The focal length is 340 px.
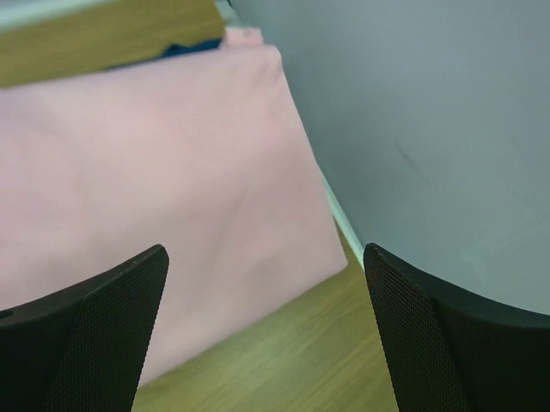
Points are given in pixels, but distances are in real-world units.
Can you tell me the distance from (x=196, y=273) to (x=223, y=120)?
12.1 centimetres

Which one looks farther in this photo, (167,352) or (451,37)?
(167,352)

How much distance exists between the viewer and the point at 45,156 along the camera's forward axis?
0.22m

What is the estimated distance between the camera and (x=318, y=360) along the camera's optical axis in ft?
1.03

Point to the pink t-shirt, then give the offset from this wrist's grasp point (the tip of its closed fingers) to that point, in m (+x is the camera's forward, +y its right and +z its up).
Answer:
[155, 145], offset (0.100, -0.084, 0.066)

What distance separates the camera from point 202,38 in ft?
1.06

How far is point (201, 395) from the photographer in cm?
27.9

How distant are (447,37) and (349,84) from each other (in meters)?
0.10

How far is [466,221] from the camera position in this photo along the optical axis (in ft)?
0.80

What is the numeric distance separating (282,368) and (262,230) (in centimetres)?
13.2

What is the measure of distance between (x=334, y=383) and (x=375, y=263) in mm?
231

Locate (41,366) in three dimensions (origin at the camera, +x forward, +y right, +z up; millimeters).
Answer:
(70, -50, -33)

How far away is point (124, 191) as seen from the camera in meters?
0.24

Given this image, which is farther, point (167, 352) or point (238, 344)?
point (238, 344)

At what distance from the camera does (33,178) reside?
219 millimetres

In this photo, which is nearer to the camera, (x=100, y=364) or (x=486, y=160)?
(x=100, y=364)

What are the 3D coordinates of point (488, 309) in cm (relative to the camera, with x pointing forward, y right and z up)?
(7.6, 4.8, -2.3)

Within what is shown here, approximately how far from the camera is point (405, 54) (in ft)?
0.74
